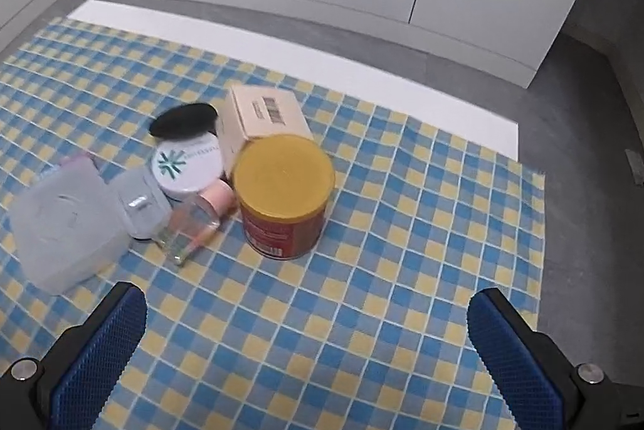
Question: Which direction, right or left, would you tug the translucent lidded plastic box seen at 67,228 to get it nearer the middle of the image? Return JSON.
Answer: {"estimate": "right"}

Question: Suppose the black disc and the yellow lid swapped positions. From the camera's view, which side of the black disc would the yellow lid sit on, right or left? Return JSON.
Answer: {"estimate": "left"}

